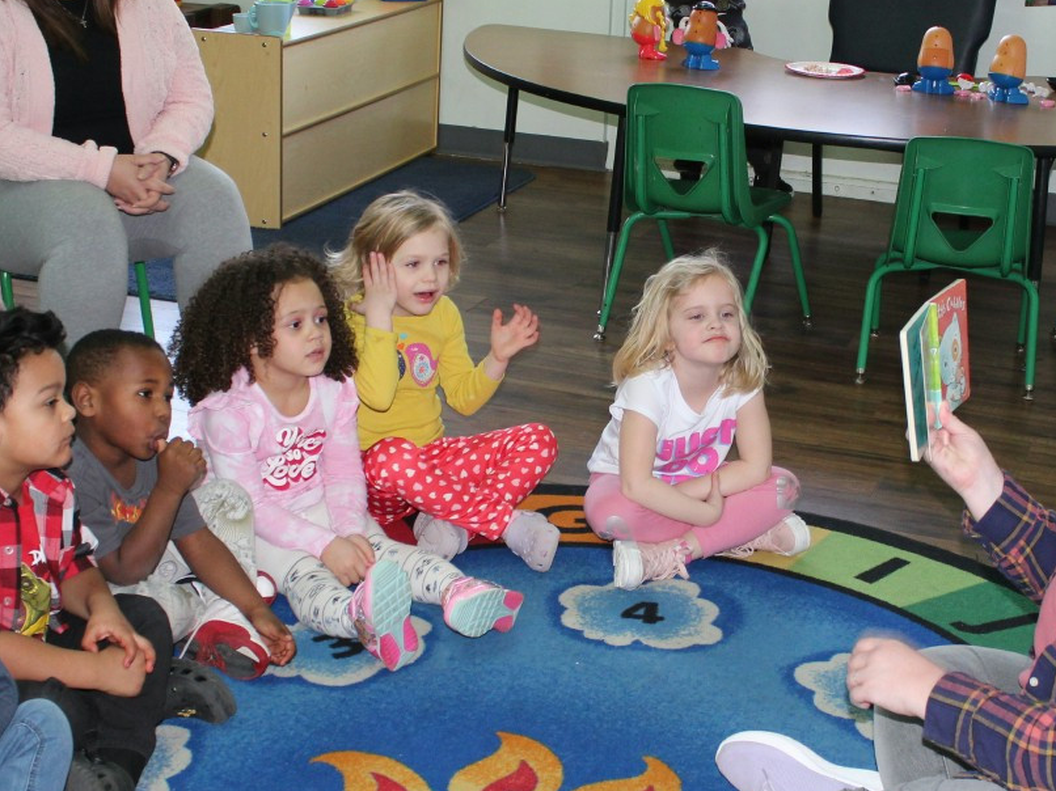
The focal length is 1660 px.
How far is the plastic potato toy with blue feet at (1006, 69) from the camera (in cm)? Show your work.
Opposite edges: (1008, 34), (1008, 103)
Real size ≈ 20.7 cm
Size in pixels = 103 − 34 = 69 px
Depth = focal length × real size / size in pixels = 1660 × 20.7 / 69 = 498.0 cm
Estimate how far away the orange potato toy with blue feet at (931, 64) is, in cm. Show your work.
Opposite edges: (941, 26), (932, 94)
Real size ≈ 20.3 cm
Size in pixels = √((941 − 932)² + (94 − 26)²) = 69 px
Depth = focal length × real size / size in pixels = 1660 × 20.3 / 69 = 488.4 cm
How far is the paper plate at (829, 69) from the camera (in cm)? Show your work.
Opposite edges: (785, 70), (864, 70)
Real size ≈ 24.4 cm
Size in pixels = 864 − 785 = 79 px
Depth = focal length × real size / size in pixels = 1660 × 24.4 / 79 = 512.7 cm
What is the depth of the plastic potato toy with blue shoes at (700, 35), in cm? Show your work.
Opposite edges: (703, 1), (703, 70)
Real size ≈ 21.8 cm
Size in pixels = 70 − 1 = 69 px
Depth = focal length × real size / size in pixels = 1660 × 21.8 / 69 = 524.5 cm
